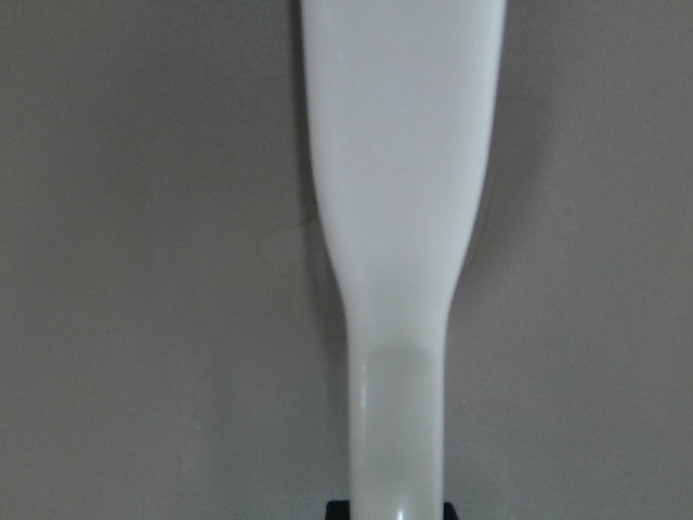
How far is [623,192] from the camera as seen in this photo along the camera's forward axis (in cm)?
17.6

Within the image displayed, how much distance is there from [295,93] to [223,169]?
1.37 inches

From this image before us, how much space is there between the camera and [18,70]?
156 mm

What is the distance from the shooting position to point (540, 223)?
17.9 centimetres

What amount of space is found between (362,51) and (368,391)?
0.332 feet

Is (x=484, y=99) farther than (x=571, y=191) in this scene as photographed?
No

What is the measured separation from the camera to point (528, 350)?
19.7 cm

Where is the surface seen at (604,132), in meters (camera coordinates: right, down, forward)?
(0.086, -0.042, 0.168)

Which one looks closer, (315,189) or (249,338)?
(315,189)

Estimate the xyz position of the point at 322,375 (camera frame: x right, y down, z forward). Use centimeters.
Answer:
(-1.0, 4.6, 19.8)

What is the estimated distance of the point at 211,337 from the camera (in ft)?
0.626

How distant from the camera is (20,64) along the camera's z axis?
15.6 cm

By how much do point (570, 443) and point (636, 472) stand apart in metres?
0.037

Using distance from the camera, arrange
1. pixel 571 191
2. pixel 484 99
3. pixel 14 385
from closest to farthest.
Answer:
1. pixel 484 99
2. pixel 571 191
3. pixel 14 385

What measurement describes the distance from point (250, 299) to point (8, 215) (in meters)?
0.088

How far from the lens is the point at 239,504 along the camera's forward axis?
8.65 inches

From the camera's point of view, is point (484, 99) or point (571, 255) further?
point (571, 255)

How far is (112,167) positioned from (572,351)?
0.183m

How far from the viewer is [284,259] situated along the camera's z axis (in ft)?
0.593

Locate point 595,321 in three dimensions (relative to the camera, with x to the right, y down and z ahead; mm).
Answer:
(95, 24, 193)

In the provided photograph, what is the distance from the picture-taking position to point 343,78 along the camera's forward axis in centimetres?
14.4

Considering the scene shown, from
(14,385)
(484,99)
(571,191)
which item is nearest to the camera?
(484,99)

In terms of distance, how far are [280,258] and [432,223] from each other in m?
0.059
